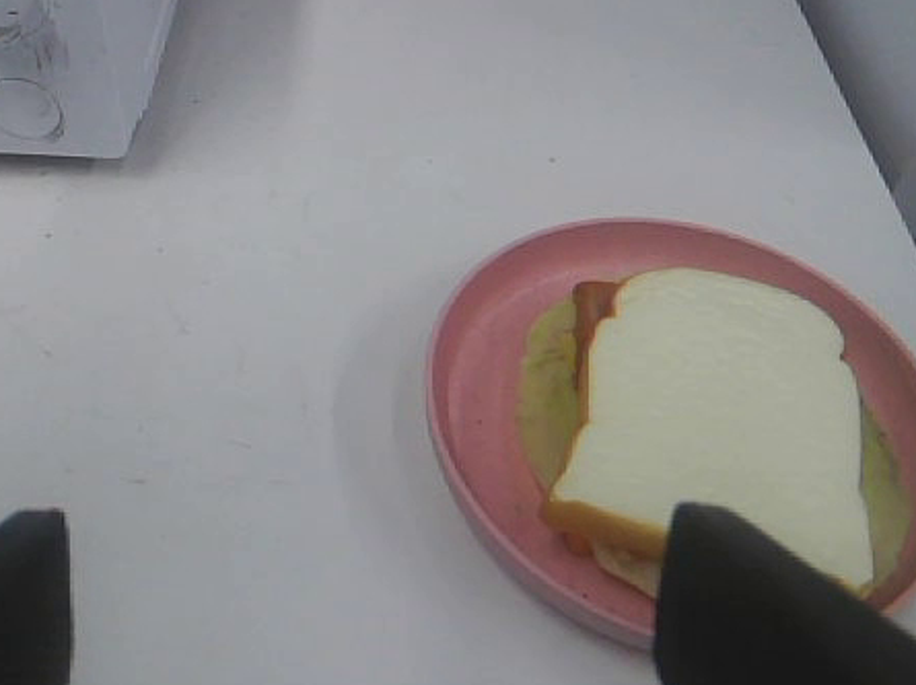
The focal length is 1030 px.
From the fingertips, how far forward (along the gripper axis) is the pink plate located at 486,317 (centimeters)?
32 cm

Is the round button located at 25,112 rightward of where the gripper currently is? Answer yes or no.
No

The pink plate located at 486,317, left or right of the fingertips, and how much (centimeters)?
Right: 6 cm

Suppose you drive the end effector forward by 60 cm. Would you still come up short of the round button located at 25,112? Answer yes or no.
No

